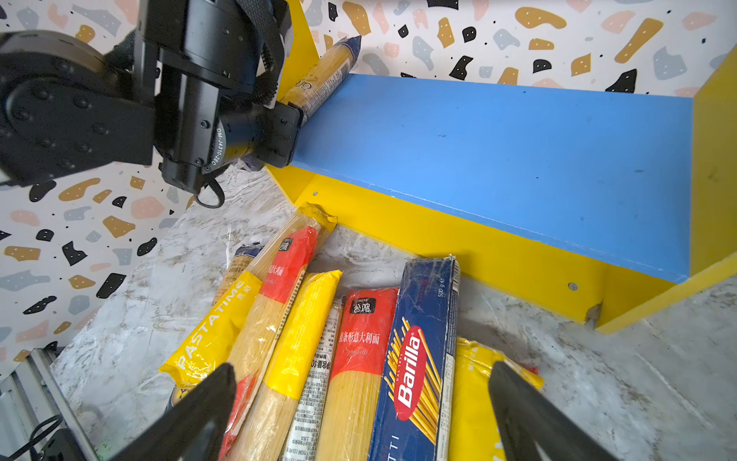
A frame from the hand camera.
A helper must lay a rope straight from the camera to one object. Which requires the shortest rope, the Barilla pack at pixel (410, 434) or the red-labelled pack at pixel (369, 304)?
(1) the red-labelled pack
(2) the Barilla pack
Answer:
2
Suppose the gripper grabbed at its current spot and missed the Barilla pack at pixel (410, 434); from the camera's view, was the Barilla pack at pixel (410, 434) to the left or right of the miss?
(1) left
(2) right
Answer:
2
